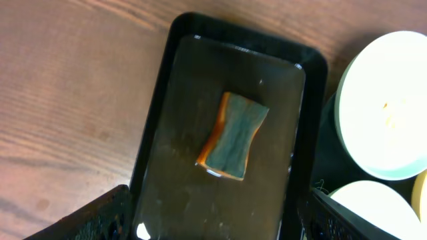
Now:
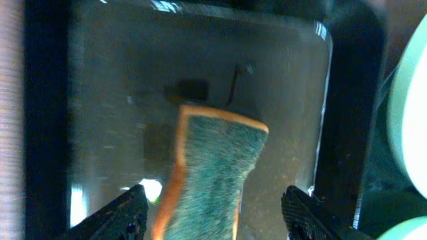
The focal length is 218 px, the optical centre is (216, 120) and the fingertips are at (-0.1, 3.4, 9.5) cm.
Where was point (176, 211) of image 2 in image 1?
[218, 141]
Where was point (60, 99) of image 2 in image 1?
[166, 82]
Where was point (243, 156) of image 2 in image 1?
[255, 118]
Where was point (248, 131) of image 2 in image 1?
[259, 106]
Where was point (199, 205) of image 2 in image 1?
[228, 144]
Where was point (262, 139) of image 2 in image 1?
[265, 113]
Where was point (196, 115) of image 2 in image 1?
[233, 95]
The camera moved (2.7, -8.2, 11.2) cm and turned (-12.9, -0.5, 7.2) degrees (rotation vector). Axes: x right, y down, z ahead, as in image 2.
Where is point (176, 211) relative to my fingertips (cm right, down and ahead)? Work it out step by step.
Same point in image 1: (218, 141)
Lens distortion: small
Without the rotation = (218, 141) rotated by (12.9, 0.5, -7.2) degrees = (219, 91)
Disparity in y = 91 - 211 = -120 px
Pixels from centre = 91 - 120 = -29 px
Depth = (focal length * move down - pixels from centre * move ahead) / disparity = (218 * (-8.2) - (-29) * 11.2) / (-120) = (-1787.6 - (-324.8)) / (-120) = -1462.8 / (-120) = 12.2 cm
Right of the camera = (x - centre x) * depth / focal length = (176 - 216) * 12.2 / 218 = -2.2 cm
Down from the camera = (y - centre y) * depth / focal length = (211 - 120) * 12.2 / 218 = 5.1 cm
From the fingertips = (right, down, depth) - fingertips = (-2.2, 5.1, 12.2) - (-0.1, 3.4, 9.5) = (-2.1, 1.7, 2.7) cm
Is that point where the fingertips would close? no
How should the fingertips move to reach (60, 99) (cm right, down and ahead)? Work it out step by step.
Same point in image 1: (166, 82)
Lens distortion: small
Without the rotation = (166, 82) rotated by (12.9, 0.5, -7.2) degrees = (157, 36)
Disparity in x = 157 - 60 = 97 px
Pixels from centre = 157 - 216 = -59 px
Depth = (focal length * move right - pixels from centre * move ahead) / disparity = (218 * 2.7 - (-59) * 11.2) / 97 = (588.6 - (-660.8)) / 97 = 1249.4 / 97 = 12.9 cm
Right of the camera ≈ -9.4 cm
Down from the camera ≈ -1.3 cm
From the fingertips = (right, down, depth) - fingertips = (-9.4, -1.3, 12.9) - (-0.1, 3.4, 9.5) = (-9.3, -4.7, 3.4) cm
Is that point where the fingertips would close? no
